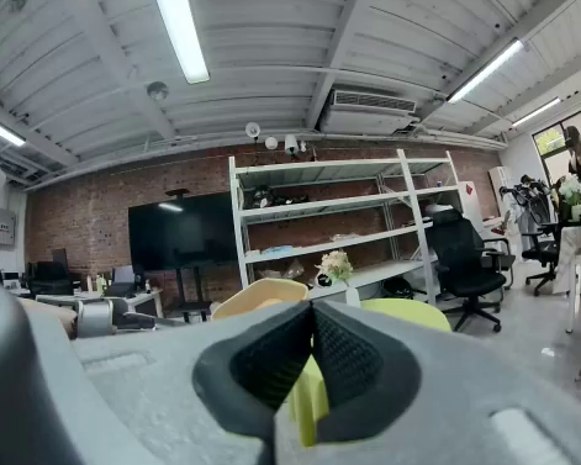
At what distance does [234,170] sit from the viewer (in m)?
1.81

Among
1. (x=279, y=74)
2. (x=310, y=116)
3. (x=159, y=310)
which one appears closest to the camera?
(x=279, y=74)

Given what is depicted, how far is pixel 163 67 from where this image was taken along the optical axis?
1320mm

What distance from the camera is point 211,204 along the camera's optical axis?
1.92 m

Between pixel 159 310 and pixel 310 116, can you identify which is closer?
pixel 159 310

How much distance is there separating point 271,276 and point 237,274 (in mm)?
831

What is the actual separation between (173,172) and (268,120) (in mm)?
1641

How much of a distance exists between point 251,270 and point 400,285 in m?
1.92

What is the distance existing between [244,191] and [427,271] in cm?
258.0

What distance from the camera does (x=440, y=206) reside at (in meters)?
2.28

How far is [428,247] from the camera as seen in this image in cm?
203.4

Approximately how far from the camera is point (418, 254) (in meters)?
2.11

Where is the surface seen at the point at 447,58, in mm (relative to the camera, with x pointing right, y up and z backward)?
(1977, 2182, -1278)

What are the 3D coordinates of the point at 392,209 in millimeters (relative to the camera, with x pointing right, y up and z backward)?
(1616, 347, -2673)

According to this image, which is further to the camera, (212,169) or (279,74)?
(212,169)

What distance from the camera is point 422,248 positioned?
78.42 inches

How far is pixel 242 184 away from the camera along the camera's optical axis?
228.7 centimetres

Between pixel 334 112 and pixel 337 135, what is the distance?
1.645 ft

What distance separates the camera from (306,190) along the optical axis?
2.57m

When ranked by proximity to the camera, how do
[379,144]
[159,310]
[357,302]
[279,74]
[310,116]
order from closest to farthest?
1. [357,302]
2. [279,74]
3. [159,310]
4. [310,116]
5. [379,144]

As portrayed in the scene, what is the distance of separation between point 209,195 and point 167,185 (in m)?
1.06

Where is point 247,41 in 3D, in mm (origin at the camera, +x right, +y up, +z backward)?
(-474, 1840, -1268)

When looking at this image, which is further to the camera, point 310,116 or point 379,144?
point 379,144
